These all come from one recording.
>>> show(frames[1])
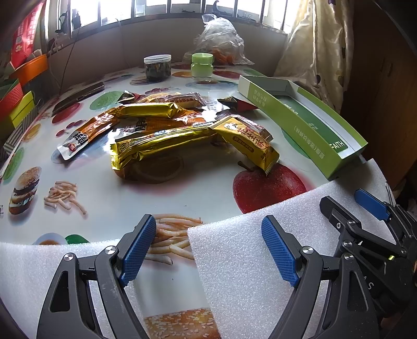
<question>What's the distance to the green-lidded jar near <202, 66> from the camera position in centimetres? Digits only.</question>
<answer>31.3</answer>
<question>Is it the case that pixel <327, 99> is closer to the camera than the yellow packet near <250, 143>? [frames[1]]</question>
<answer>No</answer>
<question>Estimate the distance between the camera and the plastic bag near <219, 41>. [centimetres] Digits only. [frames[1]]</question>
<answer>39.8</answer>
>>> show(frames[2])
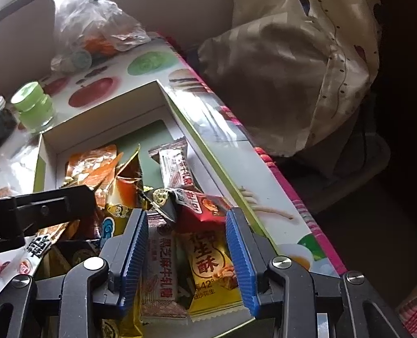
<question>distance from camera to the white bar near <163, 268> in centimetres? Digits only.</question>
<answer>12.7</answer>
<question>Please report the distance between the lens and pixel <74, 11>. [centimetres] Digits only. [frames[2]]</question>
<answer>35.3</answer>
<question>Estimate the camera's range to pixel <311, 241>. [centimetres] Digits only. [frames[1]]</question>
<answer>10.9</answer>
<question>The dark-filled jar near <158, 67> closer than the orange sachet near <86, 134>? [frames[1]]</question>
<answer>No</answer>
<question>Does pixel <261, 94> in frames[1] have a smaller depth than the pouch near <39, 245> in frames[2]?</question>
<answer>No</answer>
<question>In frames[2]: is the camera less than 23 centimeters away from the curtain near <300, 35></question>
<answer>No</answer>
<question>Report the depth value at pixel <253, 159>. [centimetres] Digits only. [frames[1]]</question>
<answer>16.0</answer>
